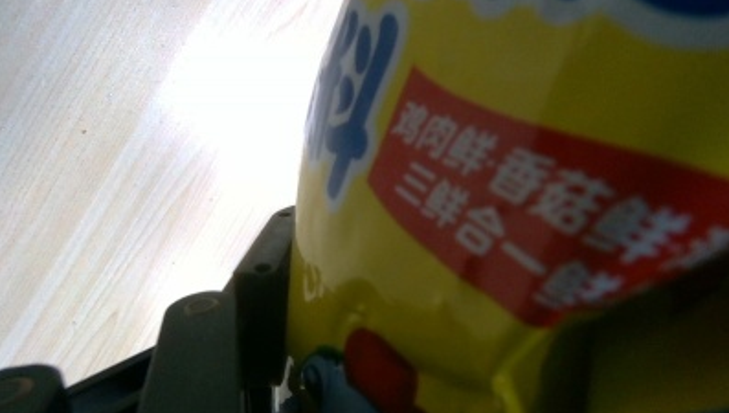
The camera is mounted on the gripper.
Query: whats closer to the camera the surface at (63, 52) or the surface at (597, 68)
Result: The nearer one is the surface at (597, 68).
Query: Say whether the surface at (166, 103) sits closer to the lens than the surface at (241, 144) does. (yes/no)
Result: Yes.
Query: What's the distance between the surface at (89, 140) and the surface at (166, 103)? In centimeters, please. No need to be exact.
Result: I get 4 cm.
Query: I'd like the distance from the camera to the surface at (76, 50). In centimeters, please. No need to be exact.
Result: Depth: 16 cm.
